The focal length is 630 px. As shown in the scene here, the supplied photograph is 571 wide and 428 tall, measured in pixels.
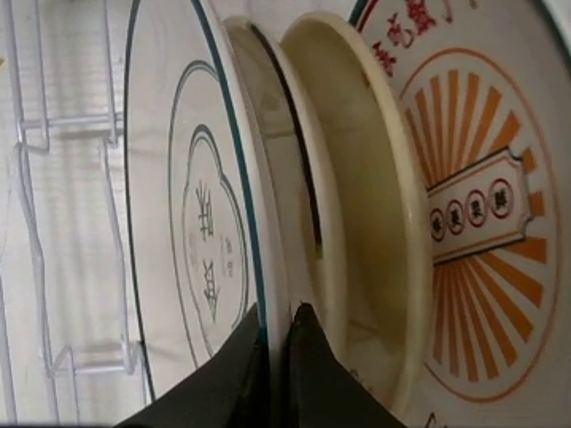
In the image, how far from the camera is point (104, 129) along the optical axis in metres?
0.300

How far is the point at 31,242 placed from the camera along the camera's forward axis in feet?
0.991

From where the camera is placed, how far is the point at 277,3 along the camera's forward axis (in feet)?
0.967

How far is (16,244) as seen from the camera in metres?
0.302

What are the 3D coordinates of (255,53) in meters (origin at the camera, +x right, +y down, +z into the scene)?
(-0.008, -0.045, 0.180)

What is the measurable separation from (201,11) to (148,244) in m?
0.122

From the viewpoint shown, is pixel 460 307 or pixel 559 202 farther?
pixel 460 307

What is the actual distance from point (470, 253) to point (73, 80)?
0.669 feet

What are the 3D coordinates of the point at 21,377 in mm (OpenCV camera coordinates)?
(-129, 80, 305)

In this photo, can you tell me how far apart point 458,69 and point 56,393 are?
0.791ft

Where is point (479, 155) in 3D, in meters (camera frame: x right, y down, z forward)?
(0.057, -0.017, 0.183)

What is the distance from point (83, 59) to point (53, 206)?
70 mm

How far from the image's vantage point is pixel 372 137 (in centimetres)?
17.4

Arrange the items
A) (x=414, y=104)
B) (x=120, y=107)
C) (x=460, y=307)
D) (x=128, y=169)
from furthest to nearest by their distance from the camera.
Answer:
(x=120, y=107) > (x=128, y=169) > (x=414, y=104) > (x=460, y=307)

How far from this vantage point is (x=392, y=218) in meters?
0.166

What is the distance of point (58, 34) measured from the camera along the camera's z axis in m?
0.298

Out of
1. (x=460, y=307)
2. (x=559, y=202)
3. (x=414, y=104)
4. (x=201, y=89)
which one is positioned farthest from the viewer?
(x=414, y=104)

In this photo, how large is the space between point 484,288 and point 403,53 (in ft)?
0.292

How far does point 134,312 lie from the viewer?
0.984ft

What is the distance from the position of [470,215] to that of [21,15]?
0.750ft

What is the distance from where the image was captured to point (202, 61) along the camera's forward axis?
16.4 centimetres

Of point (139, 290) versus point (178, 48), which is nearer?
point (178, 48)
